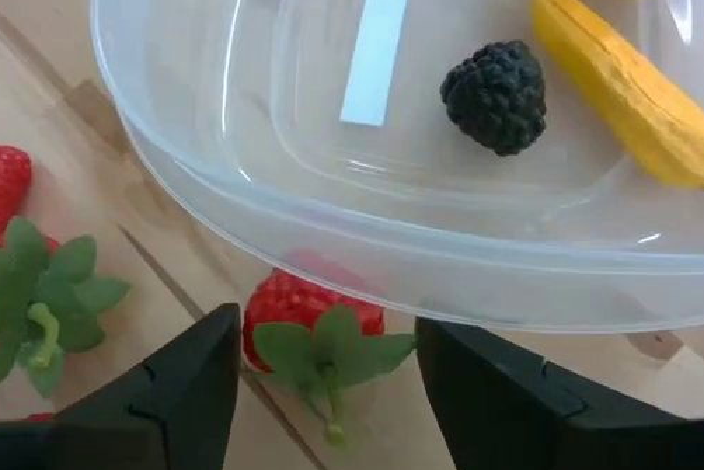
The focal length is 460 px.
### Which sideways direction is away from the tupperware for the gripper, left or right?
right

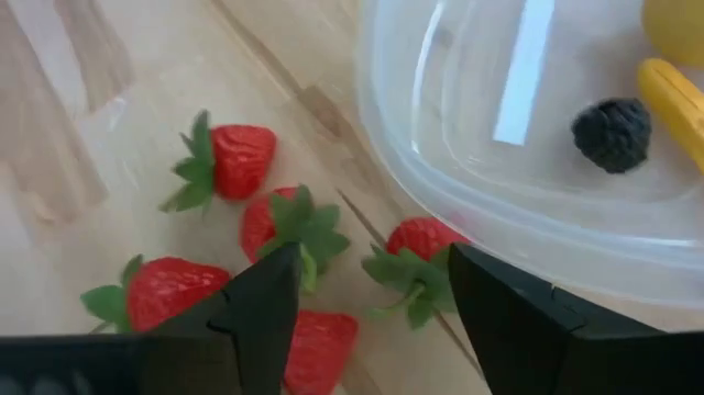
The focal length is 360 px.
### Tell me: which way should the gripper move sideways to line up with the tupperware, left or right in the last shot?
right

